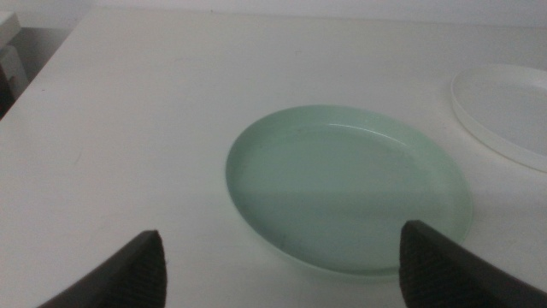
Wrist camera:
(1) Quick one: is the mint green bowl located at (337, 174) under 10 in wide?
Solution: Yes
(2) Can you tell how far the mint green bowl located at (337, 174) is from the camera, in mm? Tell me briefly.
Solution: Looking through the camera, the mint green bowl located at (337, 174) is about 316 mm away.
